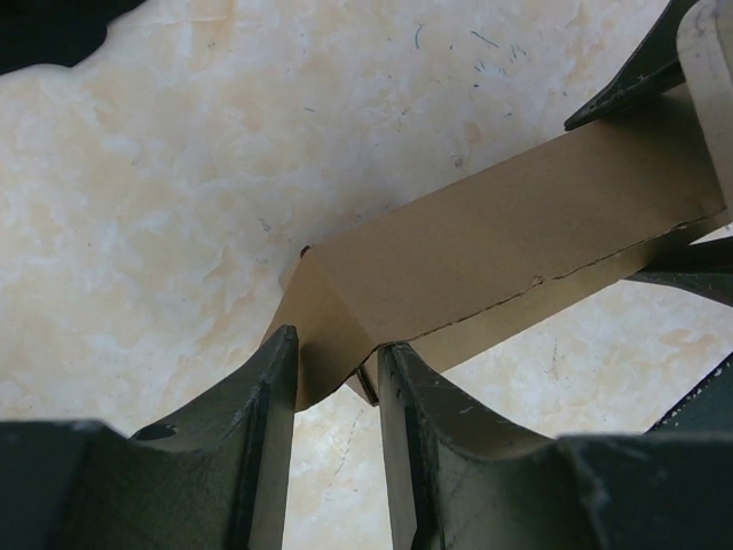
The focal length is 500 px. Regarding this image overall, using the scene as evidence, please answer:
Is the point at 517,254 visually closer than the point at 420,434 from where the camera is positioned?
No

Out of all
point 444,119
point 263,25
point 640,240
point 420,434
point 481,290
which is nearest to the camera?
point 420,434

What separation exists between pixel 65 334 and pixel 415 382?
0.990 feet

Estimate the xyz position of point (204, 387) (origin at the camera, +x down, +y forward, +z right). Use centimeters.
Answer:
(7.8, 33.5, -11.2)

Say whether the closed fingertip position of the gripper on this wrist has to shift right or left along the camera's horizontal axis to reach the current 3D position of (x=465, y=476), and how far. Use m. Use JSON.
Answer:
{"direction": "right", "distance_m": 0.020}

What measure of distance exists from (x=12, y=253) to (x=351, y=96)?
25.8 centimetres

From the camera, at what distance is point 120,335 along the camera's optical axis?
32.4cm

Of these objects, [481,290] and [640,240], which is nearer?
[481,290]

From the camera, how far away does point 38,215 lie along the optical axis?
315 mm

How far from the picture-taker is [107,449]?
1.29 inches

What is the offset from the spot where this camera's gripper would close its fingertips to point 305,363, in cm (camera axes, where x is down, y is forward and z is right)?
(0.9, 1.1, -1.1)

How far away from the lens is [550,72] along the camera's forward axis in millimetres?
406

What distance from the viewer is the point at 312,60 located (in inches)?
14.26

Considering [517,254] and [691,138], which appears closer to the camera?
[517,254]

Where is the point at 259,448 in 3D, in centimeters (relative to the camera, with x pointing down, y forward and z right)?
(2.7, 7.6, -1.7)

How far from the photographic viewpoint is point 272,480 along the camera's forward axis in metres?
0.090

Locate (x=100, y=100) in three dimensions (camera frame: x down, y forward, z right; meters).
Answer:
(-0.120, 0.327, -0.183)

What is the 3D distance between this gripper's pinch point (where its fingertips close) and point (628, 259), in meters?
0.116

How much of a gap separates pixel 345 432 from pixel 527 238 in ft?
0.778

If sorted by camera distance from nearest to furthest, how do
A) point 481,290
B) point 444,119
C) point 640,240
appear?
point 481,290 → point 640,240 → point 444,119

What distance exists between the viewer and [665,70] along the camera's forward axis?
0.163 m

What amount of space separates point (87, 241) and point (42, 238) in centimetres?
2.8

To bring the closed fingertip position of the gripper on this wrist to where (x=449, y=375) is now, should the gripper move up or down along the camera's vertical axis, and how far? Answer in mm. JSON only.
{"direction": "down", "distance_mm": 56}

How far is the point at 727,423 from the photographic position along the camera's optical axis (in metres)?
0.425

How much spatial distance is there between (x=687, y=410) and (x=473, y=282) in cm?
36.9

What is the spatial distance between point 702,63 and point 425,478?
0.073 m

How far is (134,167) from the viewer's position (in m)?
0.331
